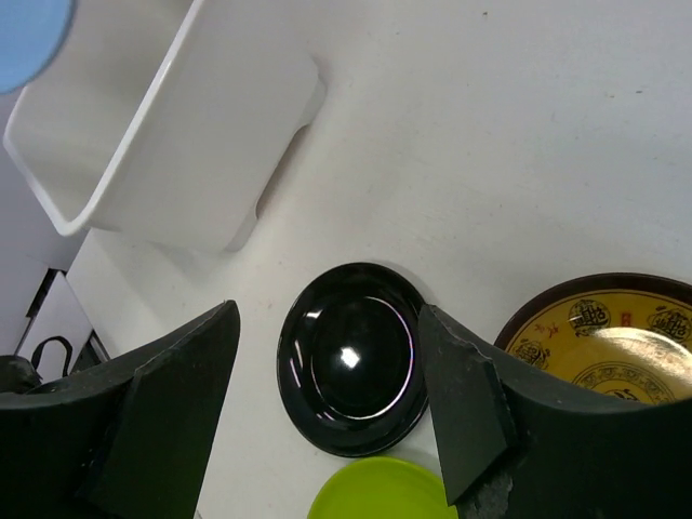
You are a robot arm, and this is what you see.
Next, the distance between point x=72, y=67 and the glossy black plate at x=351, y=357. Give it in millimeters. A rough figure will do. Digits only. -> 524
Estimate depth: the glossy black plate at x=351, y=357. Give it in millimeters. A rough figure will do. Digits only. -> 345
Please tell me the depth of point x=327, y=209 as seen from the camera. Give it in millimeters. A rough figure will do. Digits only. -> 410
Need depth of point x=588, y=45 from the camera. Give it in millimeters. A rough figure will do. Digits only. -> 305
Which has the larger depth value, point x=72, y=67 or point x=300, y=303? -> point x=72, y=67
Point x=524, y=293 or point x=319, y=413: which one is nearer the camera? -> point x=524, y=293
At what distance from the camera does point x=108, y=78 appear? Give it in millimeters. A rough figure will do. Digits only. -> 571
